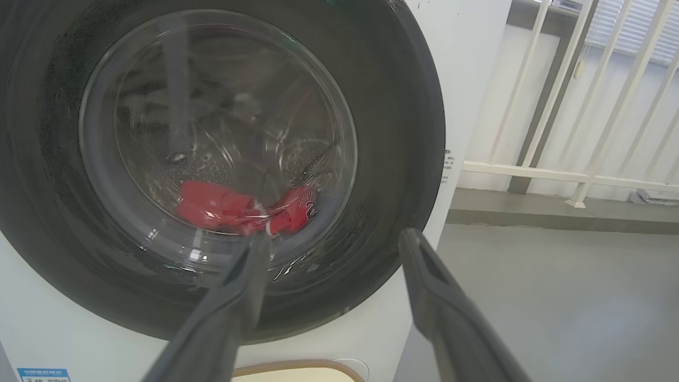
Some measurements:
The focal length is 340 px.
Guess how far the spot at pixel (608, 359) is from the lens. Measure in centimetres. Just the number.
82.4
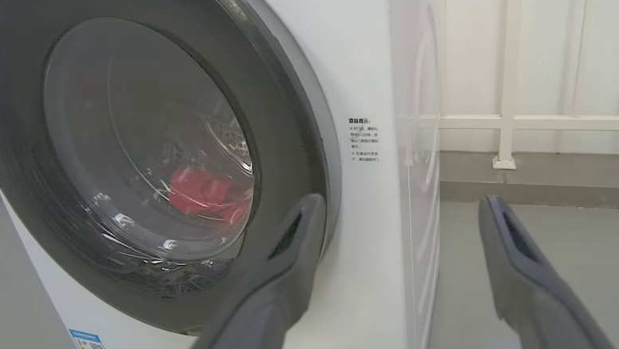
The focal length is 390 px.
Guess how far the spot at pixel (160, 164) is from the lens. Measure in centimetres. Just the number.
64.5
